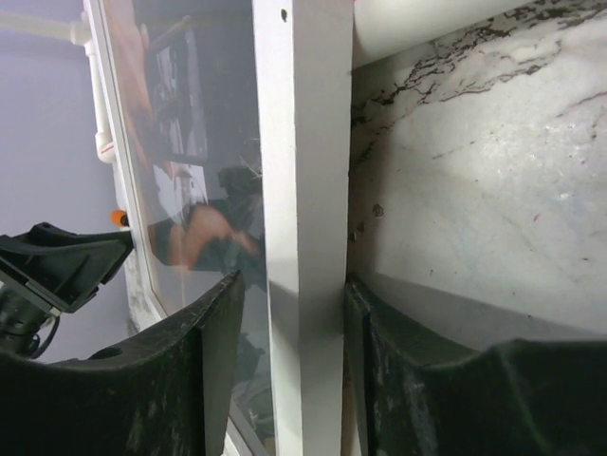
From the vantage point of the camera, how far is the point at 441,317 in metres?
0.122

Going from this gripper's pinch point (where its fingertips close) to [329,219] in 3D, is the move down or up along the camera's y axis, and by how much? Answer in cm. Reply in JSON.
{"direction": "up", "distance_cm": 2.3}

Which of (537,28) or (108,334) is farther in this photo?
(108,334)

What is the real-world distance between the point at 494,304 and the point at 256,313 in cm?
10.7

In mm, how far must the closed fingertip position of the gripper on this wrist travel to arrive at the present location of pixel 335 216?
42

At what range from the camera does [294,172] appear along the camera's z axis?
4.30 inches

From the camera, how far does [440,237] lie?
0.119 meters

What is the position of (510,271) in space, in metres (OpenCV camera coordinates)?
(0.056, 0.011, 0.101)

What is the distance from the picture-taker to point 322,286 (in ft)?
0.412

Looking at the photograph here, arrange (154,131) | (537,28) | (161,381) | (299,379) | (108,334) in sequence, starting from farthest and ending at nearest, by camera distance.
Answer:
(108,334) → (154,131) → (299,379) → (537,28) → (161,381)

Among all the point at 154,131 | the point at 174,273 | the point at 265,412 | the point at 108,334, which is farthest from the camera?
the point at 108,334

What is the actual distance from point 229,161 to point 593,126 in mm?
130

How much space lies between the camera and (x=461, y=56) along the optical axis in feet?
0.345

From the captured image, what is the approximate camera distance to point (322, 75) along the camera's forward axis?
103 mm

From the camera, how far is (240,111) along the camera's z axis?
14.7 cm

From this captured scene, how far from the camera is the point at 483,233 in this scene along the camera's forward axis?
106 mm

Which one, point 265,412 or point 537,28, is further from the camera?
point 265,412

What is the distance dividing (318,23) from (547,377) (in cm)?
9.7

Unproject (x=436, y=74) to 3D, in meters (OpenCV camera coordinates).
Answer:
(0.040, -0.048, 0.113)

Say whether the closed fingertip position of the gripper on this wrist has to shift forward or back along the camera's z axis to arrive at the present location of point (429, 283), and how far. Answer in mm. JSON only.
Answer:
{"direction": "back", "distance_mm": 24}

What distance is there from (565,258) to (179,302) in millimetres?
284

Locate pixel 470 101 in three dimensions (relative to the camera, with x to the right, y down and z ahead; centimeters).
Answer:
(4.7, -3.7, 10.5)

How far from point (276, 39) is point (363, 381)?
0.315 feet

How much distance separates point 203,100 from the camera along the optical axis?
0.177 metres

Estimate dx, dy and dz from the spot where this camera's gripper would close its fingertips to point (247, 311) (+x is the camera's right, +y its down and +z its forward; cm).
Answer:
(-2.4, 2.1, 3.7)

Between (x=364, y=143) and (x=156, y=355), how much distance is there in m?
0.105

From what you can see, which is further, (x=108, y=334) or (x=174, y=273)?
(x=108, y=334)
